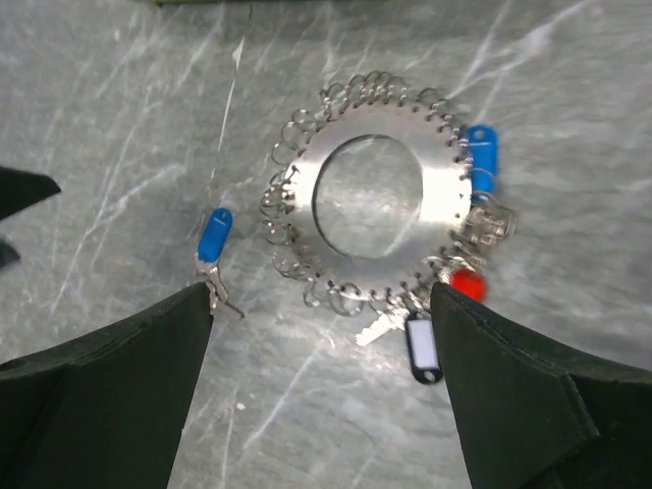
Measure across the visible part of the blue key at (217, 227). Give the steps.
Real size ≈ 4.8 cm
Endpoints: (204, 261), (225, 209)
Size in pixels = √((225 − 204)² + (261 − 209)²) = 56 px
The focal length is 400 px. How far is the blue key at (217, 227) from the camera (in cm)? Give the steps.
Distance from the camera = focal length × real size ÷ size in pixels = 400 × 4.8 ÷ 56 = 34.3 cm
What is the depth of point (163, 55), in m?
0.387
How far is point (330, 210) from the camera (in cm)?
29.4
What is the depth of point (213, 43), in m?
0.357
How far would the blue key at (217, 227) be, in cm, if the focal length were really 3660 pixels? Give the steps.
Distance from the camera = focal length × real size ÷ size in pixels = 3660 × 4.8 ÷ 56 = 313.7 cm
